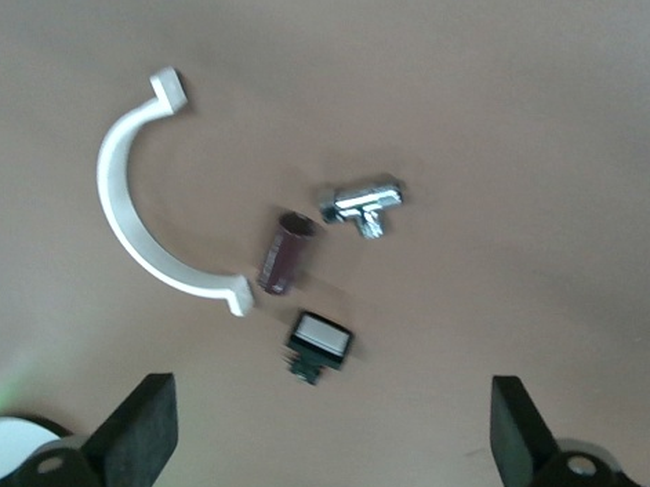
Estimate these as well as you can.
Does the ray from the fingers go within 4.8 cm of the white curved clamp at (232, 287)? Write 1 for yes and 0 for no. 0
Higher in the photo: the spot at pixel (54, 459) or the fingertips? The fingertips.
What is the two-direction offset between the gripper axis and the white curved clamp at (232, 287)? 0.100 m left and 0.030 m down.
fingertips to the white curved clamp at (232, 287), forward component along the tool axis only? 0.270 m forward.
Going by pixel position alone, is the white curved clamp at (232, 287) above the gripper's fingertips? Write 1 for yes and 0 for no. 1.
